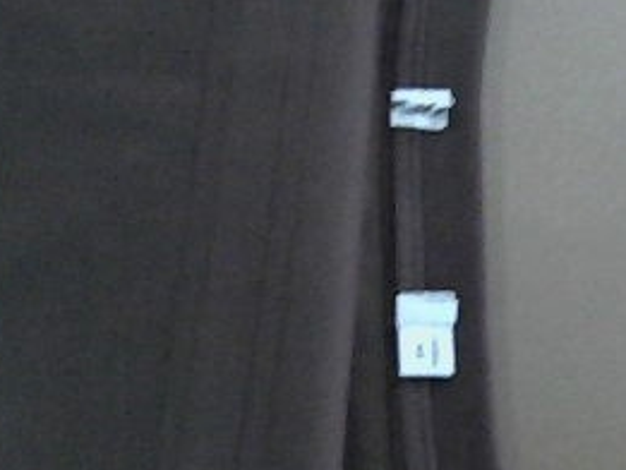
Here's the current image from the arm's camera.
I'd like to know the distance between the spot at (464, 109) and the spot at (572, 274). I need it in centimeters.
About 4.7 centimeters apart.
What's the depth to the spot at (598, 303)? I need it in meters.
I'd estimate 0.248 meters.
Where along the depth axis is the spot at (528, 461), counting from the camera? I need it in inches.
About 9.5 inches from the camera.
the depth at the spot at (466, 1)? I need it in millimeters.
270 millimeters.
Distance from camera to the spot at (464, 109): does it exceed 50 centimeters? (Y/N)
N.
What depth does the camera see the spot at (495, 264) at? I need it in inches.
Roughly 10.0 inches from the viewpoint.
